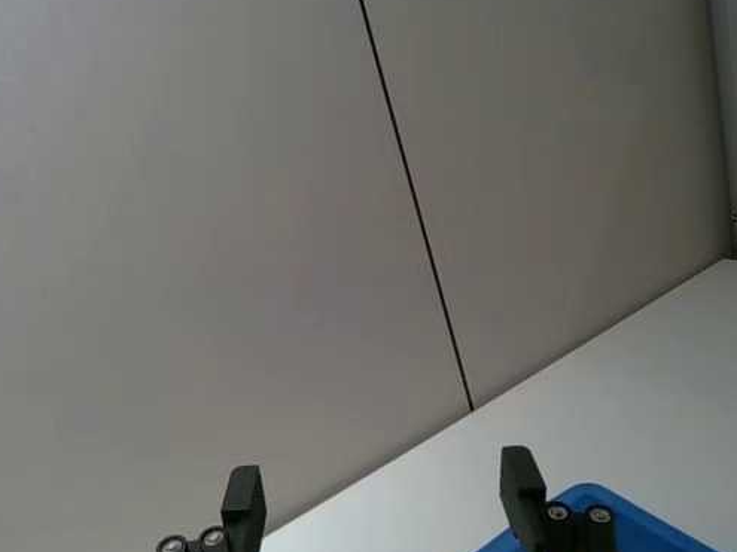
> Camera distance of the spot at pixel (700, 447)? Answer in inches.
18.4in.
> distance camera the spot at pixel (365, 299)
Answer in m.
0.529m.
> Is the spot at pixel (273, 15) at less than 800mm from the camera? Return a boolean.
True
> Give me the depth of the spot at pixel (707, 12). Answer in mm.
686mm.
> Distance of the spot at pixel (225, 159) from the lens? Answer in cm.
45.2cm.
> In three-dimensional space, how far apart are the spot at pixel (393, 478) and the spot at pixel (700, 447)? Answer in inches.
10.1in.
